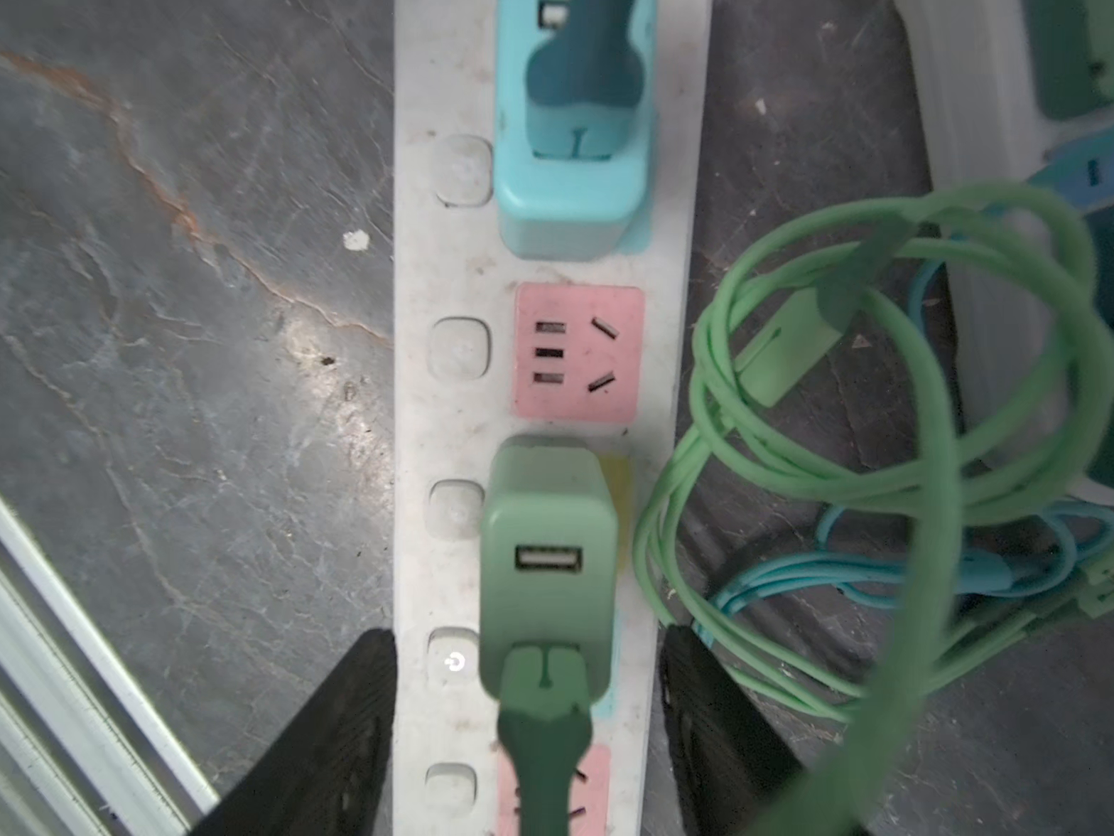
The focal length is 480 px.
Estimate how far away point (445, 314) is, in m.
0.126
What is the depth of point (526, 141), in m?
0.077
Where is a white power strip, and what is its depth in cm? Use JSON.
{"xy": [459, 277], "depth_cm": 12.5}
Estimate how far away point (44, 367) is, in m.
0.160
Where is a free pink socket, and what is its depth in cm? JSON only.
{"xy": [577, 325], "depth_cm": 12.6}
